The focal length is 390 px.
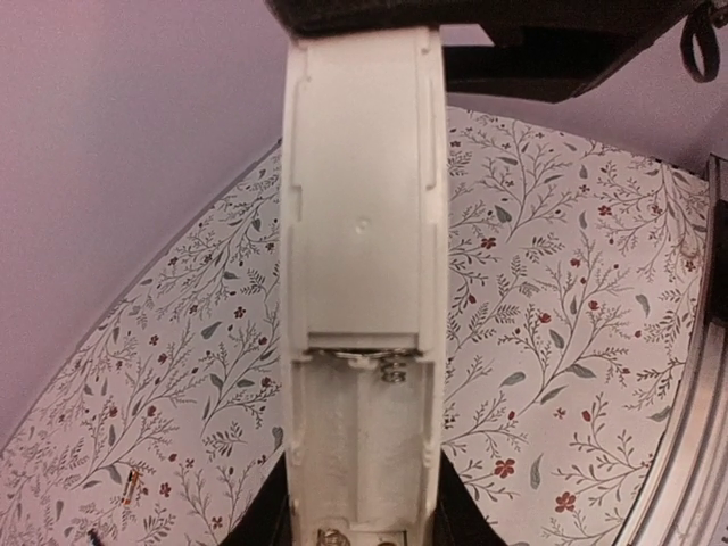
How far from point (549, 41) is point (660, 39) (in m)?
0.495

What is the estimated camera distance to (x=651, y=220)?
1.267ft

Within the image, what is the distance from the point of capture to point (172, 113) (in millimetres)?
546

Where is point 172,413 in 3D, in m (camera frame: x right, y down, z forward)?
(-0.223, 0.173, 0.401)

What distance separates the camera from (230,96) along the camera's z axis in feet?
2.021

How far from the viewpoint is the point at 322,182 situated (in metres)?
0.064

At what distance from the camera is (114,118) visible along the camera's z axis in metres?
0.475

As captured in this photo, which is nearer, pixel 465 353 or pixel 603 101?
pixel 465 353

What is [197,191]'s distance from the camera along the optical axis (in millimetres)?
637

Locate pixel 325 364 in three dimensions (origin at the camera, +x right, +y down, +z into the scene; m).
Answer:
(-0.006, 0.017, 0.067)

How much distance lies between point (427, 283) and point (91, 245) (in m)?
0.632

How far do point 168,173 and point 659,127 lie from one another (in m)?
0.783

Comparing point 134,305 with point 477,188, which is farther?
point 134,305

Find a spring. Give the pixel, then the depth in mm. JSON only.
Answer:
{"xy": [390, 366], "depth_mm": 66}

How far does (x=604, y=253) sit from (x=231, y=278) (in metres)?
0.473

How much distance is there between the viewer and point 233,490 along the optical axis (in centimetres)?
32.9

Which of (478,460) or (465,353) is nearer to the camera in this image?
(478,460)

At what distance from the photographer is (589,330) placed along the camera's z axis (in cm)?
33.5
